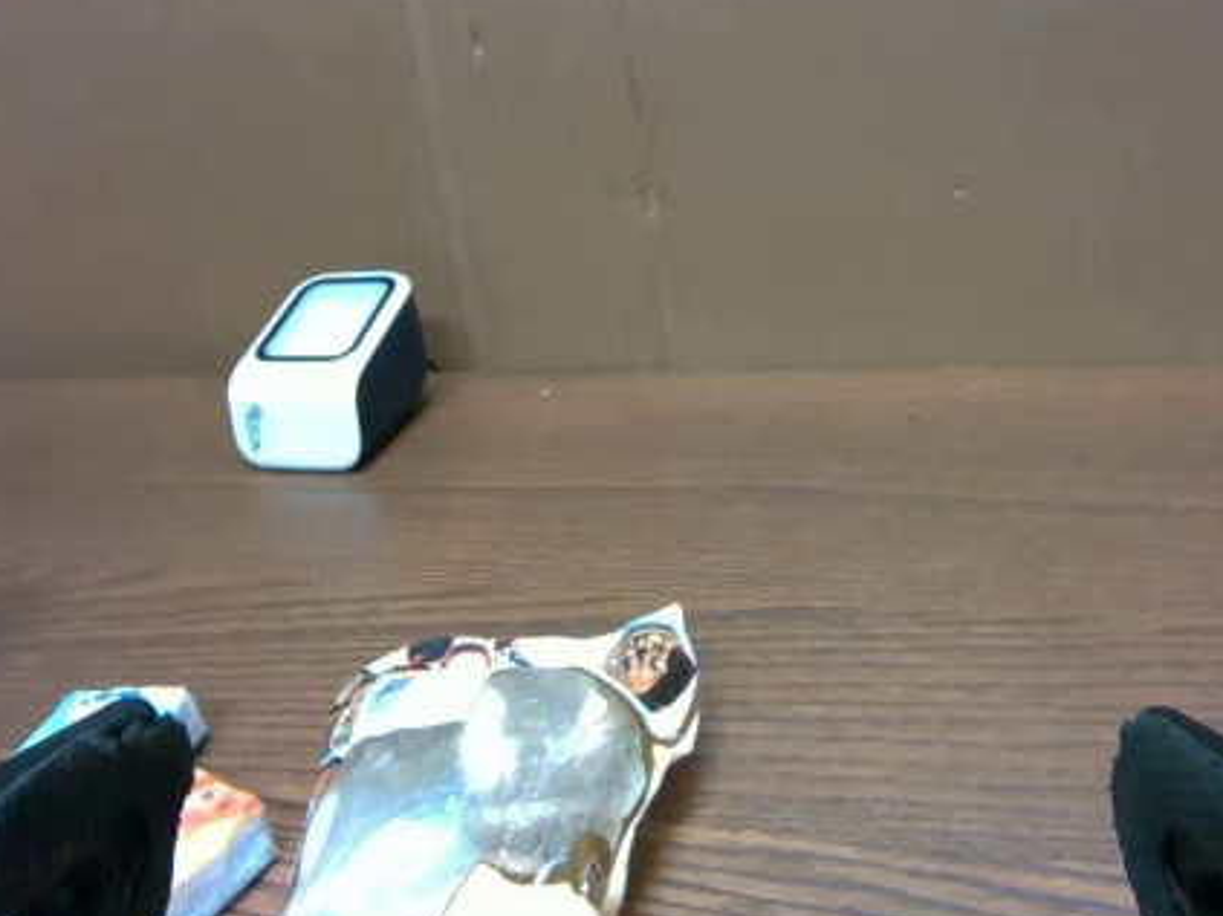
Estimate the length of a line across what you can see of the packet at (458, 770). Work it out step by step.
Physical span: about 11.8 cm
Endpoints: (322, 770), (666, 770)
Span in the image = 666 - 322 = 344 px
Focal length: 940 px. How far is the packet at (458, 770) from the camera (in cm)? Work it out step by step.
Depth = focal length * physical span / span in the image = 940 * 11.8 / 344 = 32.2 cm
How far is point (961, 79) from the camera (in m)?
0.531
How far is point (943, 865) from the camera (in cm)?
28.5
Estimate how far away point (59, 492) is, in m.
0.583
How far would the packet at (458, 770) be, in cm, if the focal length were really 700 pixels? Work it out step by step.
Depth = focal length * physical span / span in the image = 700 * 11.8 / 344 = 24.0 cm
